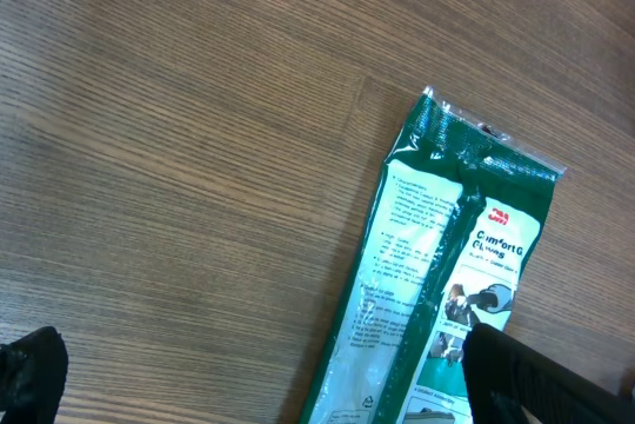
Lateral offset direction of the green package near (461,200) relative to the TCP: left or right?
Right
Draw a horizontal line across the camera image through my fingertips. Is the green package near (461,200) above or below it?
Above
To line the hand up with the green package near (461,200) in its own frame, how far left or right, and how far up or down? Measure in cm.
Right 12.6 cm; down 2.7 cm
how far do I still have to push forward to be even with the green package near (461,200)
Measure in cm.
15.0 cm
